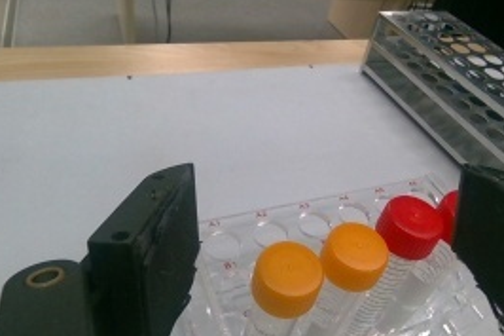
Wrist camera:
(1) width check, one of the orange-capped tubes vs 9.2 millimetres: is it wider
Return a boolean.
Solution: true
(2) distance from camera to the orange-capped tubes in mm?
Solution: 119
